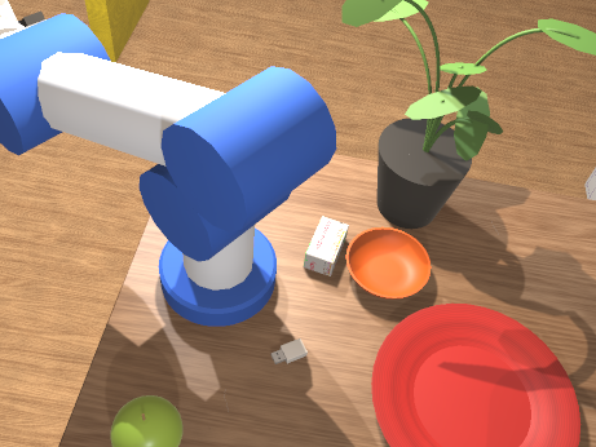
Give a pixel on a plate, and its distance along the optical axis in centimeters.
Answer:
(476, 405), 66.5 centimeters

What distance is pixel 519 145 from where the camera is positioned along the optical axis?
2122mm

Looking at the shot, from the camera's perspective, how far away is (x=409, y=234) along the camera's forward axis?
771mm

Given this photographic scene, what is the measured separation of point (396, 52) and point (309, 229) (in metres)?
1.747

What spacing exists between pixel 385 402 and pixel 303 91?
0.330m

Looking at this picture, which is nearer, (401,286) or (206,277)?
(206,277)

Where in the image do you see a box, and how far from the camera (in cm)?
[326,246], 74.5 cm

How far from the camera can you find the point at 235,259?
655 mm

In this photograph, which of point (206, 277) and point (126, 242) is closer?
point (206, 277)

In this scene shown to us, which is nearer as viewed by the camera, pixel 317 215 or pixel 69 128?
pixel 69 128

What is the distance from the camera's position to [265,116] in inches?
19.36

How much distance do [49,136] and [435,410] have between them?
0.468 m

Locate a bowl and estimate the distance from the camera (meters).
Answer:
(388, 262), 0.769 meters

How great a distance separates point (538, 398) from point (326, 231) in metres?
0.298

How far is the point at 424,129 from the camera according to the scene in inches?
30.54

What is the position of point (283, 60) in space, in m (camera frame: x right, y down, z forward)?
(-0.050, -0.585, 2.284)

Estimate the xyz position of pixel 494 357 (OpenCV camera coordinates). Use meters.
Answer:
(0.219, 0.149, 0.701)

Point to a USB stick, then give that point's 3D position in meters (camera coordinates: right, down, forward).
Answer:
(290, 352), at (-0.008, 0.136, 0.680)

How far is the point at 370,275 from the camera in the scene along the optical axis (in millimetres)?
755

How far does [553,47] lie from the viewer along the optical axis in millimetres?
2500

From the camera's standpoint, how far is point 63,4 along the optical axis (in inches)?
92.91
